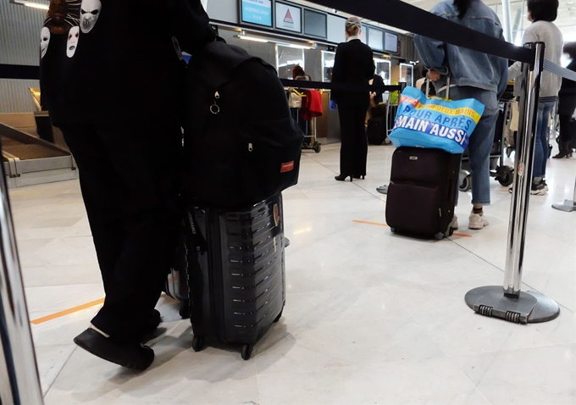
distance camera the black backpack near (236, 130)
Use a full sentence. The black backpack near (236, 130) sits 180 cm from the camera.
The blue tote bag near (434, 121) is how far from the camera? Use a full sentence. Relative to the camera, the blue tote bag near (434, 121) sits at a depth of 298 cm.
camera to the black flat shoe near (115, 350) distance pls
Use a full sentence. The black flat shoe near (115, 350) has a depth from the camera of 185 cm.
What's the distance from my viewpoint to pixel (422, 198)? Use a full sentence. From the viewpoint of this photo, pixel (422, 198) is 306 cm away.
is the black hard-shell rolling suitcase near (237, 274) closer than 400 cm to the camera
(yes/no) Yes.
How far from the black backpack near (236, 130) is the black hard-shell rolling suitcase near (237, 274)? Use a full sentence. The distance separating the black hard-shell rolling suitcase near (237, 274) and the black backpack near (236, 130) is roughly 45 cm.
